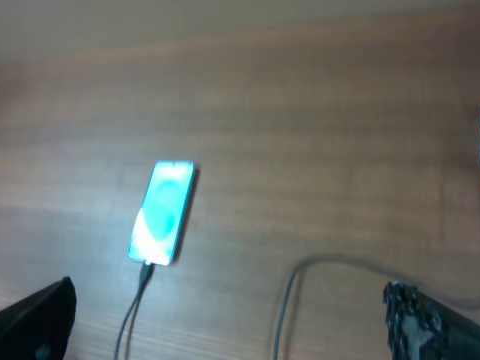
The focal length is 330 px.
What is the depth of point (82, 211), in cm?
49.8
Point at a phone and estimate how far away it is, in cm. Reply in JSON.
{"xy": [160, 219], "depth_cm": 44.4}
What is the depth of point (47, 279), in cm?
45.5
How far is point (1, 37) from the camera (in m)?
0.72
